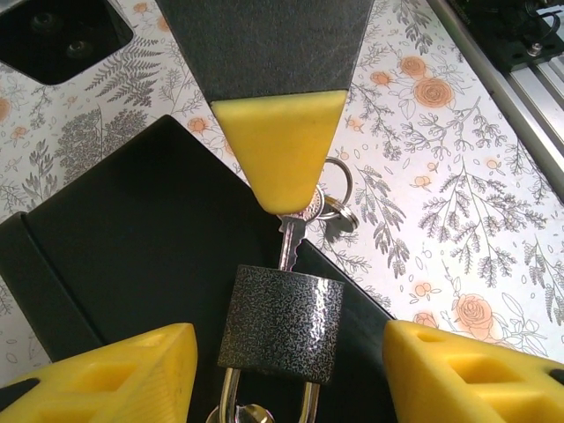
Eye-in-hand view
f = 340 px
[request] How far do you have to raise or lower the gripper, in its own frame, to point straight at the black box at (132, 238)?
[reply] Up by 9 mm.
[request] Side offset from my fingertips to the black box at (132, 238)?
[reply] Left by 57 mm.
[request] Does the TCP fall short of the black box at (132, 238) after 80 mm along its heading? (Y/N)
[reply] N.
